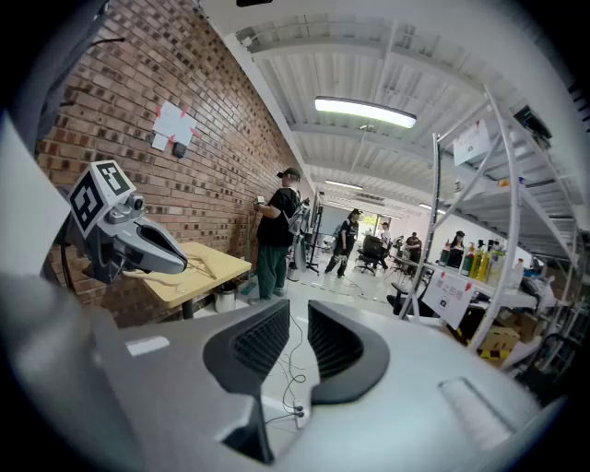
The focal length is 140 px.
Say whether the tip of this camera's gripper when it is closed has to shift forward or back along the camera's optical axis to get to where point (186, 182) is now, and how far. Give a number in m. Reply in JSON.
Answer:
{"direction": "forward", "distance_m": 0.734}

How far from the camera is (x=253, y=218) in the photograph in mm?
1929

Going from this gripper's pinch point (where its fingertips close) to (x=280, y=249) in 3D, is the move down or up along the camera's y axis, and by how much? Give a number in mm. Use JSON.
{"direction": "down", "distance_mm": 120}

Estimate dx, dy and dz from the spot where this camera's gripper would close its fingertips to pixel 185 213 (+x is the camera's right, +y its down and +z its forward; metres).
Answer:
(-0.865, -0.215, 0.802)

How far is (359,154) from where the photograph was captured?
2.767 metres

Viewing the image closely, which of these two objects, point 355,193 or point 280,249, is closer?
point 280,249

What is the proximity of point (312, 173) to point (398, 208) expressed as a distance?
3.226 meters

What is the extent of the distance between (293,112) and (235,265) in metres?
2.561

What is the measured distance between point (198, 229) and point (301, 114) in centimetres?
240.0

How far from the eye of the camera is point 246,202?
1.666 metres

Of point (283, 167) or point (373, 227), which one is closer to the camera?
point (283, 167)

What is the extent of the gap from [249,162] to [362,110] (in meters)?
1.435

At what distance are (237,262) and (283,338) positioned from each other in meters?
0.886

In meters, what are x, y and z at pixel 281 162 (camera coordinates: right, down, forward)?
(-0.283, -1.255, 2.278)

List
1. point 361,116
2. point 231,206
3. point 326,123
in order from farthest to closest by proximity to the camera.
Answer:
point 326,123 → point 361,116 → point 231,206

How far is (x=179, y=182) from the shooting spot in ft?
2.572

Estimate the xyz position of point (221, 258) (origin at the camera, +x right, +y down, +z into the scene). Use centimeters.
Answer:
(-51.8, 16.6, 87.3)

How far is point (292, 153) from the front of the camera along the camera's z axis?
8.612 ft

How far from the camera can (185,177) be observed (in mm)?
822

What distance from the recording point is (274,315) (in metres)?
0.089

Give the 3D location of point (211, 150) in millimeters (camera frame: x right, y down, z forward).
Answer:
(-721, -699, 955)

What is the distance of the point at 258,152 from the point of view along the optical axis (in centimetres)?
158.5

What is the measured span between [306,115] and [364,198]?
3340mm

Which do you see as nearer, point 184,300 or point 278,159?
point 184,300

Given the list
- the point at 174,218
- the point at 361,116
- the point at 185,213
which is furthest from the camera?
the point at 361,116

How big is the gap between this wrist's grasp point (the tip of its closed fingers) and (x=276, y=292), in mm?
1894

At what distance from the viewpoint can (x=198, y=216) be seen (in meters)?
1.037
